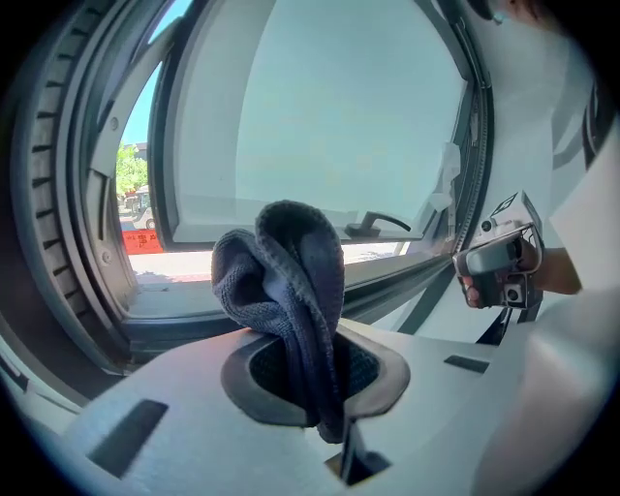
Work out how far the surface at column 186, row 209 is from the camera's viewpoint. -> Roughly 18.0cm.
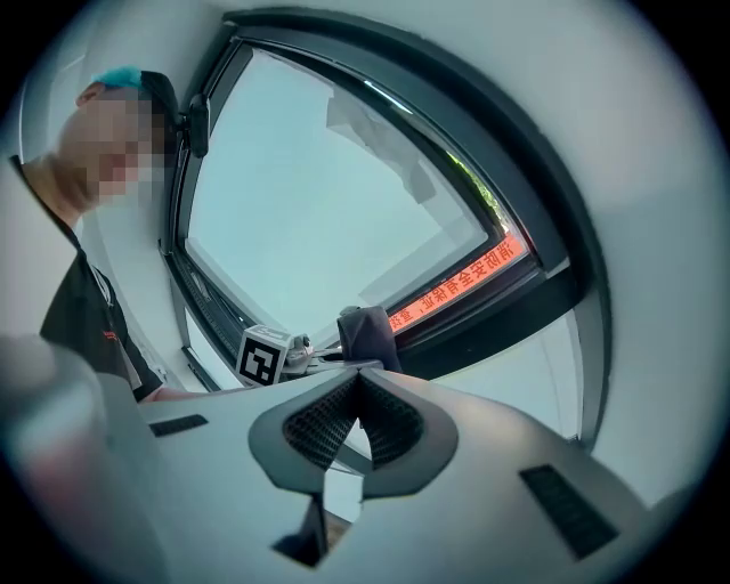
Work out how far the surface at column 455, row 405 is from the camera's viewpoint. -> Roughly 6.2cm.
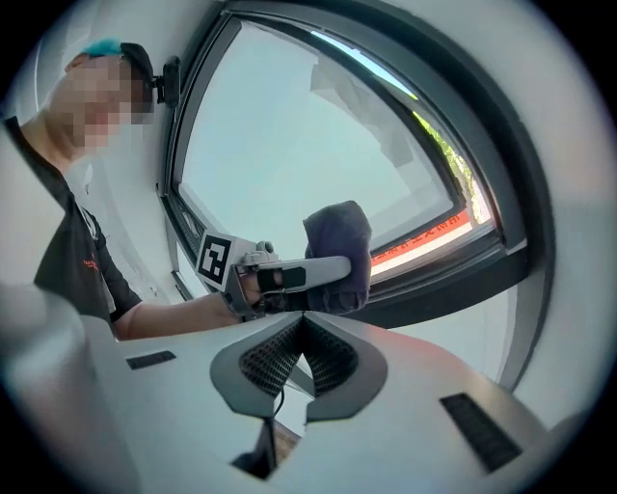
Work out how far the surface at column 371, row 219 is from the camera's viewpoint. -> Roughly 34.1cm.
